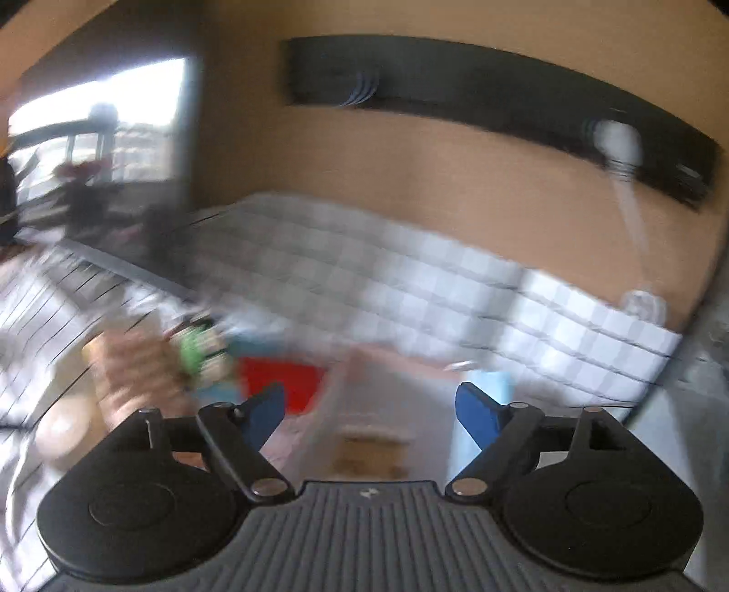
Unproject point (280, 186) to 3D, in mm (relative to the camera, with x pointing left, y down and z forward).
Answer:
(107, -151, 390)

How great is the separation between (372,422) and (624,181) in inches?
13.72

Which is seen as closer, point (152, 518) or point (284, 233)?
point (152, 518)

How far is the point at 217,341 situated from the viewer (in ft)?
1.01

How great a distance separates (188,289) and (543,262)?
1.270 feet

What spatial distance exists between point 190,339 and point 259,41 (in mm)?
360

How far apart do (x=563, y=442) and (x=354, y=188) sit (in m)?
0.33

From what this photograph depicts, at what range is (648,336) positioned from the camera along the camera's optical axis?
24.3 cm

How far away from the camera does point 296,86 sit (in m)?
0.30

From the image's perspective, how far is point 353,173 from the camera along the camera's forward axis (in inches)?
13.56

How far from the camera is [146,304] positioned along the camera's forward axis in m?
0.44

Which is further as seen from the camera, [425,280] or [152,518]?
[425,280]

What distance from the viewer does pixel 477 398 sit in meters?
0.10

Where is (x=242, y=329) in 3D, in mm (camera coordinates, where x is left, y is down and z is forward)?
(155, 24, 400)

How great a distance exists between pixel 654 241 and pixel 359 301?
12.76 inches

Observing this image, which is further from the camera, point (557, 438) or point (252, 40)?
point (252, 40)

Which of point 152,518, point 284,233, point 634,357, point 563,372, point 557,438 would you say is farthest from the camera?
point 284,233

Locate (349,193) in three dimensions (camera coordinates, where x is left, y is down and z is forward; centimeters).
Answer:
(2.1, -12.7, 35.7)

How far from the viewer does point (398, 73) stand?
0.838 ft

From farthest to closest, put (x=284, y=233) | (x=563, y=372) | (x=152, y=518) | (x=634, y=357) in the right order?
(x=284, y=233) > (x=563, y=372) > (x=634, y=357) > (x=152, y=518)

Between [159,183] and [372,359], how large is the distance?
30.9cm

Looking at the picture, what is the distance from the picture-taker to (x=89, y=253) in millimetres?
385

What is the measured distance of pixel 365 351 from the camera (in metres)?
0.36
